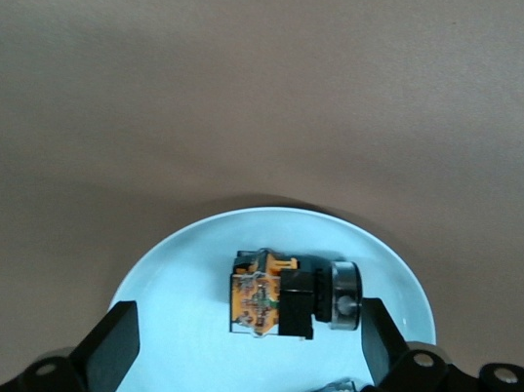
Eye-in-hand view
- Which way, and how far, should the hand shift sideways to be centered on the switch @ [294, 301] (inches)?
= 0.8 to the right
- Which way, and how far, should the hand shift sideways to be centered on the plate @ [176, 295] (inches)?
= 1.9 to the left
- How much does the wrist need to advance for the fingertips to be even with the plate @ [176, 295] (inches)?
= 2.0
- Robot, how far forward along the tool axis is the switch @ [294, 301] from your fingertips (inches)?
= 0.9
